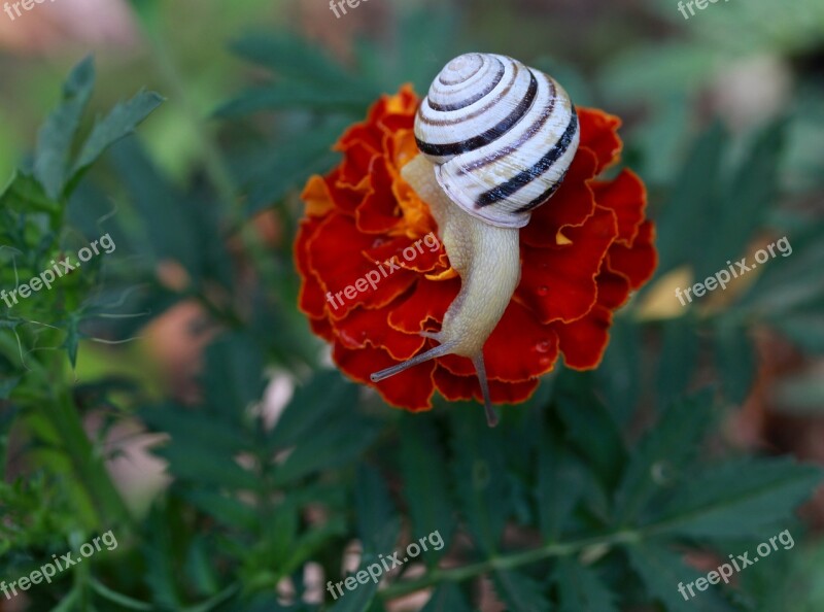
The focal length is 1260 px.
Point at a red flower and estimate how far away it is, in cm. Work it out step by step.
Pixel: (424, 281)
Endpoints: (298, 266), (653, 266)
Span in the image = 653 - 298 = 355 px
Actual span ≈ 4.3 cm
Depth = focal length * actual span / span in the image = 1260 * 4.3 / 355 = 15.3 cm
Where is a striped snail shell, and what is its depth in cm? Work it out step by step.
Pixel: (498, 136)
Endpoints: (462, 56), (528, 218)
Span in the image = sqrt((528 - 462)^2 + (218 - 56)^2) = 175 px
Actual span ≈ 2.0 cm
Depth = focal length * actual span / span in the image = 1260 * 2.0 / 175 = 14.4 cm
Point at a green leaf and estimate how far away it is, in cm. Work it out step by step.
Pixel: (296, 100)
Endpoints: (215, 112), (374, 98)
Span in the image = sqrt((374 - 215)^2 + (112 - 98)^2) = 160 px
Actual span ≈ 2.3 cm
Depth = focal length * actual span / span in the image = 1260 * 2.3 / 160 = 18.1 cm
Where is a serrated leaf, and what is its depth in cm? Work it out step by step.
Pixel: (739, 498)
Endpoints: (656, 522), (821, 473)
Span in the image = sqrt((821 - 656)^2 + (522 - 473)^2) = 172 px
Actual span ≈ 2.3 cm
Depth = focal length * actual span / span in the image = 1260 * 2.3 / 172 = 16.8 cm
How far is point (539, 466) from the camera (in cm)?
17.3
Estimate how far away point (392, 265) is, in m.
0.15
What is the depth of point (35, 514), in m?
0.16
